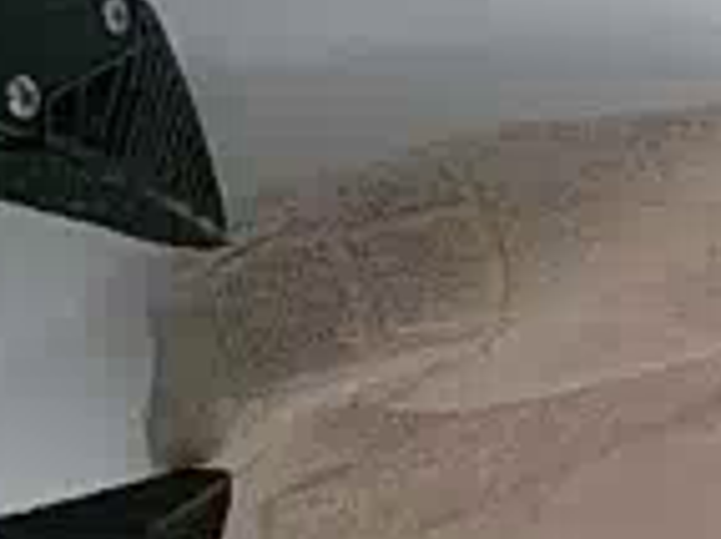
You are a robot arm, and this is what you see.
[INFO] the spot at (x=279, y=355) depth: 26.6 cm
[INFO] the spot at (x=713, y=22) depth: 29.5 cm
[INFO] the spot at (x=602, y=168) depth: 28.2 cm
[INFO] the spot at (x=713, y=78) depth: 30.2 cm
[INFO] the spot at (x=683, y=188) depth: 28.5 cm
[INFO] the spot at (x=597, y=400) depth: 32.0 cm
